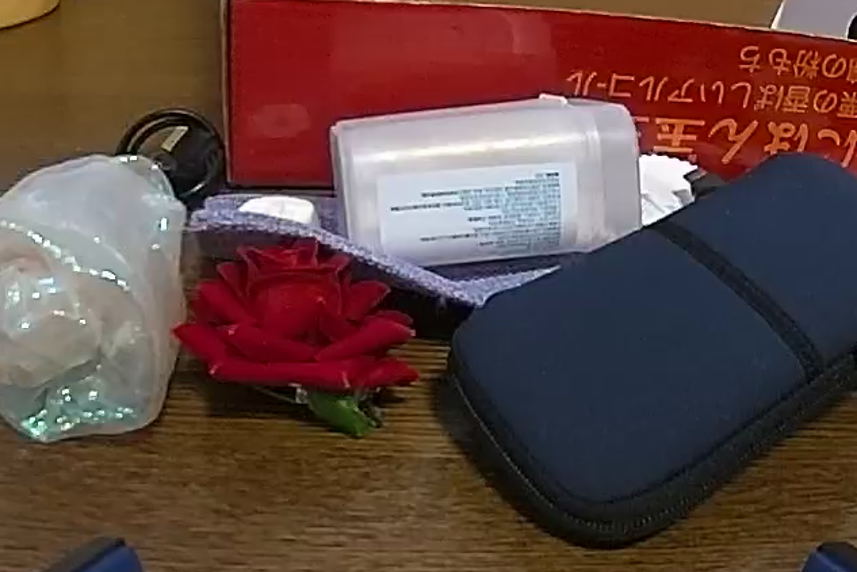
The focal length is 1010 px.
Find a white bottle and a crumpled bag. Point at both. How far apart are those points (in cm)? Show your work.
White bottle: pixel (484, 175), depth ≈ 27.3 cm
Crumpled bag: pixel (65, 296), depth ≈ 21.2 cm
Difference across the image ≈ 10.0 cm
Depth difference = 27.3 − 21.2 = 6.1 cm
Straight-line distance = √(difference across the image² + depth difference²) = √(10.0² + 6.1²) = 11.7 cm
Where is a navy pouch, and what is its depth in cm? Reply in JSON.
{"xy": [688, 344], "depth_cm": 23.7}
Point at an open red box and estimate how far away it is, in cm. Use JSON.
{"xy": [405, 52], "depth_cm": 33.0}
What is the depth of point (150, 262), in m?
0.229
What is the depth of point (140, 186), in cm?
23.7
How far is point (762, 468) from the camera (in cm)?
25.5
